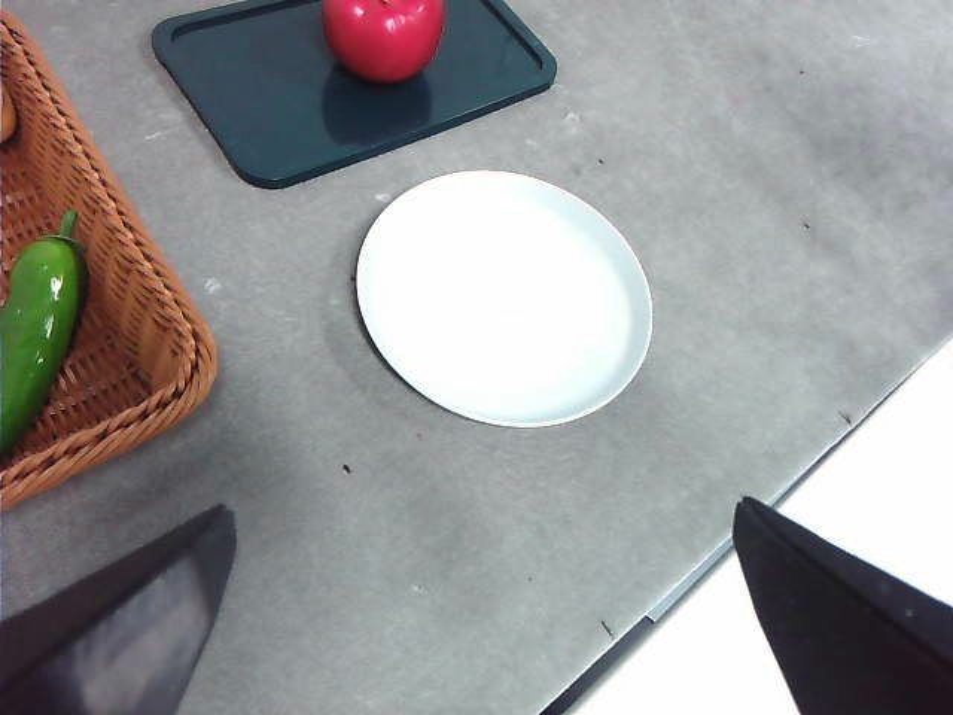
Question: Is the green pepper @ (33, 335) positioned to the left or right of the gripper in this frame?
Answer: Left

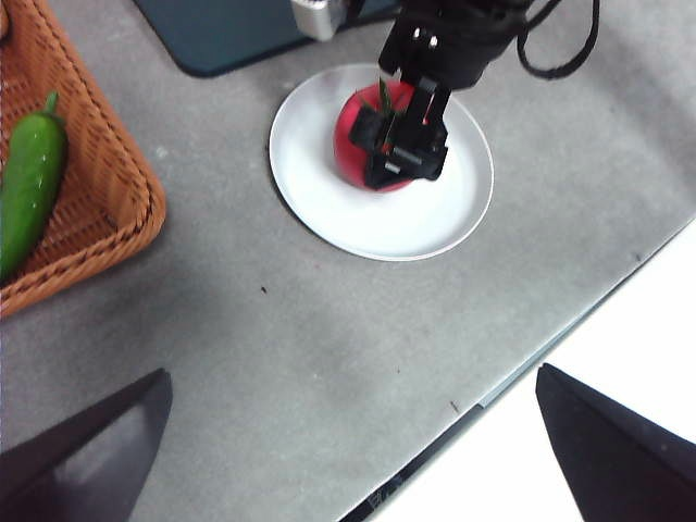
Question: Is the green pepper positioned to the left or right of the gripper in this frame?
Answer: Left

